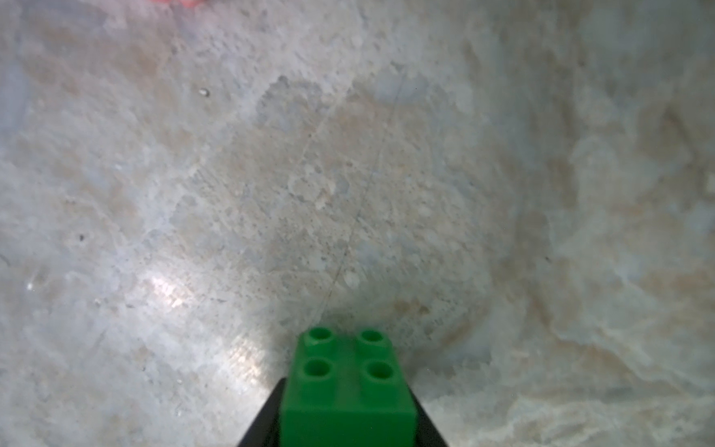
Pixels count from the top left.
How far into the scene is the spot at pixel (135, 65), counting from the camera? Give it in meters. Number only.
0.076
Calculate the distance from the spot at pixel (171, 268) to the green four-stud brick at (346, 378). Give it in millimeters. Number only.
64
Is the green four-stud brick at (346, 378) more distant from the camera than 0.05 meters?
yes
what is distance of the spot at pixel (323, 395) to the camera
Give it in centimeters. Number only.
6.3
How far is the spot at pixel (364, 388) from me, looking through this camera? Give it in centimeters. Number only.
6.6
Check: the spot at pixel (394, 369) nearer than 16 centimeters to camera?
yes
